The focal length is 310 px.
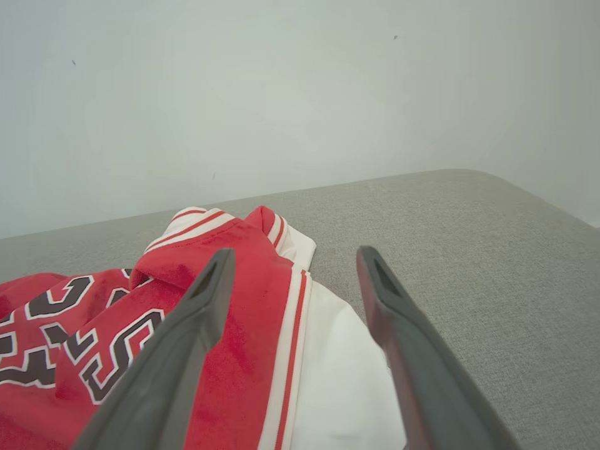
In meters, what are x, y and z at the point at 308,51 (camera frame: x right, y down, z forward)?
(0.016, -0.314, 0.574)

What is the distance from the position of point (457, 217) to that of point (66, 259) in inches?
18.71

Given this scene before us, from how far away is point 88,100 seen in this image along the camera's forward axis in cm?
59.2

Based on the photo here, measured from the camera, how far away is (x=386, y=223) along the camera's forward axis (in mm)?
354

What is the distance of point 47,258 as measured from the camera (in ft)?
1.26

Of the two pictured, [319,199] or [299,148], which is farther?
[299,148]

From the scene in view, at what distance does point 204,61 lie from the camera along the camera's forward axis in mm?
574

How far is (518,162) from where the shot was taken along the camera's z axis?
670 mm

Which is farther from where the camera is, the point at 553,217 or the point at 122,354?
the point at 553,217

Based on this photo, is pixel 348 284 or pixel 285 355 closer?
pixel 285 355

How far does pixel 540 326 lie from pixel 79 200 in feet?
2.67

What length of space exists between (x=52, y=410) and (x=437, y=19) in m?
0.73

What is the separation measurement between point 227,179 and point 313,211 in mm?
322

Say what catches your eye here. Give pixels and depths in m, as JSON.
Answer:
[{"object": "jersey", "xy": [262, 313], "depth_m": 0.209}]

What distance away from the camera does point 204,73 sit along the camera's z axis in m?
0.58

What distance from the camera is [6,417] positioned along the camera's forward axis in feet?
0.56

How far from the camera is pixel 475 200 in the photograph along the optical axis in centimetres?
39.2

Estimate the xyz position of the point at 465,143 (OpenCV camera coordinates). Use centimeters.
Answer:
(35.3, -17.4, 65.1)
